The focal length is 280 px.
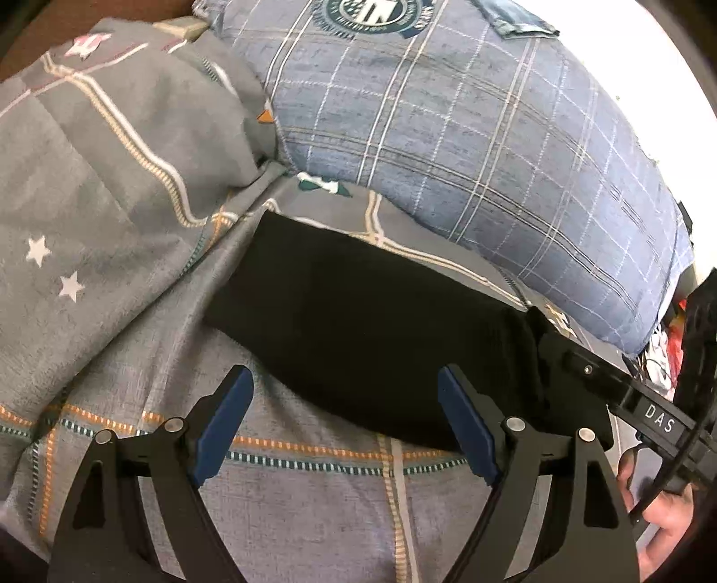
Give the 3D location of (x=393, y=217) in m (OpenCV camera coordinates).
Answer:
(0.061, -0.096, 0.338)

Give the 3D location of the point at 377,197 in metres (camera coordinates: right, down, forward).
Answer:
(0.042, -0.124, 0.343)

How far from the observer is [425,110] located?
292 mm

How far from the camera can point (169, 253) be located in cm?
15.7

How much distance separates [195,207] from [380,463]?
0.233 metres

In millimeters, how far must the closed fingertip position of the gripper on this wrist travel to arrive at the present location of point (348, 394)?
26

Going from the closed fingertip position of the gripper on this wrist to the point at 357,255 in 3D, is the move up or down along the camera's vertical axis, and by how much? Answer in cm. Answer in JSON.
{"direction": "up", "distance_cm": 6.3}

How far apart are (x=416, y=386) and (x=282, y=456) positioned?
87mm

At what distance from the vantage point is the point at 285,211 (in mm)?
260

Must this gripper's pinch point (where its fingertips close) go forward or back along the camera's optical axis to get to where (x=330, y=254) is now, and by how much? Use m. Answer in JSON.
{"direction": "forward", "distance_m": 0.074}

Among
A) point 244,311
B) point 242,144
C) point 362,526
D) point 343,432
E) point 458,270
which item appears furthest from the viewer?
point 458,270

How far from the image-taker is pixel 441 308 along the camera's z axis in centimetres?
20.0

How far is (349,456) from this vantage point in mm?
129

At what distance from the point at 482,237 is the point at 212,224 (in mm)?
364

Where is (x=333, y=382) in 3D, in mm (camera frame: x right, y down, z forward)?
(-7, 49, 147)

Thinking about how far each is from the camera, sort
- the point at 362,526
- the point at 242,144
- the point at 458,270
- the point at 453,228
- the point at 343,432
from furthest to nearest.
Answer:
the point at 453,228, the point at 458,270, the point at 242,144, the point at 343,432, the point at 362,526

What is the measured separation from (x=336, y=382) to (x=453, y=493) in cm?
10.3

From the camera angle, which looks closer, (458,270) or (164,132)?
(164,132)

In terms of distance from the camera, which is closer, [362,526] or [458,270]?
[362,526]

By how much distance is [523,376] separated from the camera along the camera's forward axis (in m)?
0.178

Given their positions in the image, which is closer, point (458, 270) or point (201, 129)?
point (201, 129)

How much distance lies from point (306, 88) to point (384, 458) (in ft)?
1.289

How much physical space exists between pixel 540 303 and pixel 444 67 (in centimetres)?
38.2

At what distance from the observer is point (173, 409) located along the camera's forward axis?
109 mm

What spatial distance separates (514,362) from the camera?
0.186 meters

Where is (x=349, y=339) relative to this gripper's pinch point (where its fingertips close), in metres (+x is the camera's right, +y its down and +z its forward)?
(0.002, -0.007, 0.036)

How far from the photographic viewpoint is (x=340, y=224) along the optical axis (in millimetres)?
280
